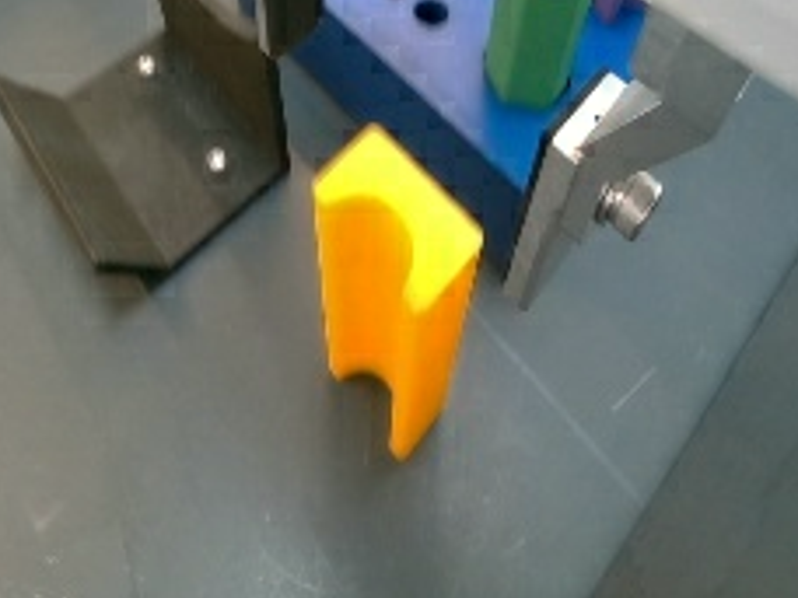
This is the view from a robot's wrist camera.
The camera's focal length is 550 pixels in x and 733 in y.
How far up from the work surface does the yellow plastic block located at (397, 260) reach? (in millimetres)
100 mm.

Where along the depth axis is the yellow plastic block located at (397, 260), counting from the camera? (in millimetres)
184 mm.

